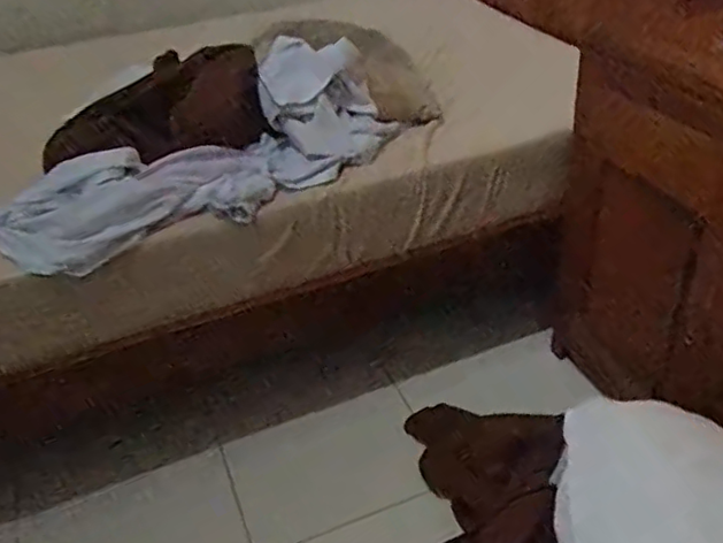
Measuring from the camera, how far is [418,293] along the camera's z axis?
1.432m

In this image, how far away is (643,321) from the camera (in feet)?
4.707

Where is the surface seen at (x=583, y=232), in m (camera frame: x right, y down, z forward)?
(0.440, -0.076, 1.383)

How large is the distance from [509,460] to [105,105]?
0.947 metres

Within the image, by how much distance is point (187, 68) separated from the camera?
4.277 feet

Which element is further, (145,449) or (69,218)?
(145,449)

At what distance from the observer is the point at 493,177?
132.5cm

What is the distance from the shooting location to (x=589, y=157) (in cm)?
127.8

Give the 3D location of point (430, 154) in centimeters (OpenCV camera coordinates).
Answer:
(13.4, -22.6, 136.3)

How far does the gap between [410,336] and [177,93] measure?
2.153 feet

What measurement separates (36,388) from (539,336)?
3.218 ft

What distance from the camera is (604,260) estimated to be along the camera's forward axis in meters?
1.400

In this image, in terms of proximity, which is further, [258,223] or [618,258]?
[618,258]

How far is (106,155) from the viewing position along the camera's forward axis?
116.3cm

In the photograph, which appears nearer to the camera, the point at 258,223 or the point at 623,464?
the point at 623,464

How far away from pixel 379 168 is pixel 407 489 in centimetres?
60.0

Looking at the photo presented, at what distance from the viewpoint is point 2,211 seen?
3.620 feet

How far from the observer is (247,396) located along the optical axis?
1.377 m

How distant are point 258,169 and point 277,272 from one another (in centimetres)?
18.9

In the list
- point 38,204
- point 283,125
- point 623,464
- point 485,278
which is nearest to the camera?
point 623,464

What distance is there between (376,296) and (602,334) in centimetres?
49.2

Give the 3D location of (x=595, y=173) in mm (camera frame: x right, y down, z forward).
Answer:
(434, -182, 1293)

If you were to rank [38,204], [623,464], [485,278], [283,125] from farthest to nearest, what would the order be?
[485,278] > [283,125] > [38,204] > [623,464]
